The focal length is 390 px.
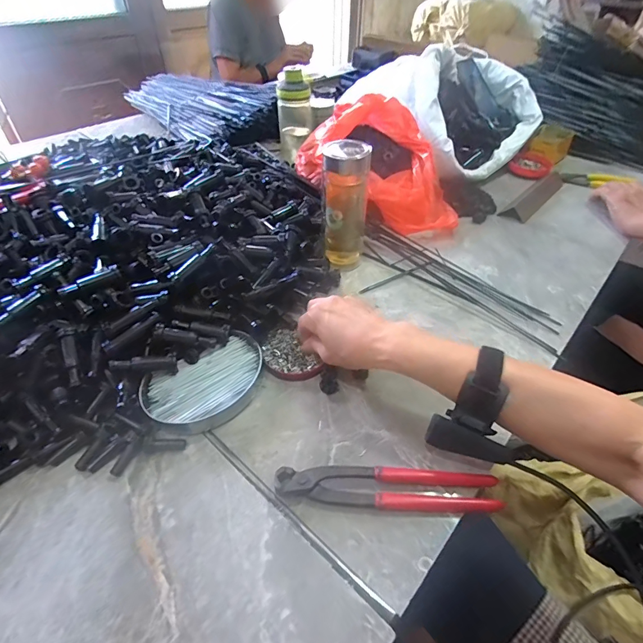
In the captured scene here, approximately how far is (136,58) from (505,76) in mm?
1549

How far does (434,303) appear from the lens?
1.808 ft

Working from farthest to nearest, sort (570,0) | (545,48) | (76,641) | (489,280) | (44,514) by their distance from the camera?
(570,0) > (545,48) > (489,280) > (44,514) > (76,641)

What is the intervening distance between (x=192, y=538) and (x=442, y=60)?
0.928m

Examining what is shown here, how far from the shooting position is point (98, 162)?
2.153 ft

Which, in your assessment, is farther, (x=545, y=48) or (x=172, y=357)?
(x=545, y=48)

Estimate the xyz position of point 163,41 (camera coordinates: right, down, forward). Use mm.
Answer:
(-685, -1212, 1689)

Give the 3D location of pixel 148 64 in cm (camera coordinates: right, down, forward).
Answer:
(-75.3, -111.7, 169.5)

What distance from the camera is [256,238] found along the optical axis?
52.8 centimetres

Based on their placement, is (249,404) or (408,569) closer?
(408,569)

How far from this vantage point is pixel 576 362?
0.718 m

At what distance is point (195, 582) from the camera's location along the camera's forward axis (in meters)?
0.307

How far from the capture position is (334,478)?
0.361 meters

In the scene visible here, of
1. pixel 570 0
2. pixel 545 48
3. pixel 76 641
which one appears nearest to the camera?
pixel 76 641

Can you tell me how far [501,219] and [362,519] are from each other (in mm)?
586

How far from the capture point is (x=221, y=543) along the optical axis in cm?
32.7

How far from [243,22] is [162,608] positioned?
1.685m

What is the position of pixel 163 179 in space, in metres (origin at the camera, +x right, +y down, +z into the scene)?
(-0.241, -0.217, 0.598)

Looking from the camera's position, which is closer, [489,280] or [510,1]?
[489,280]

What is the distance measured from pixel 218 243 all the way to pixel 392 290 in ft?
0.820

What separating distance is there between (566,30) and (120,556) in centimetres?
138.5

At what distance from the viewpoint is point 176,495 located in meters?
0.355

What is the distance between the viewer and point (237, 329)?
475 millimetres
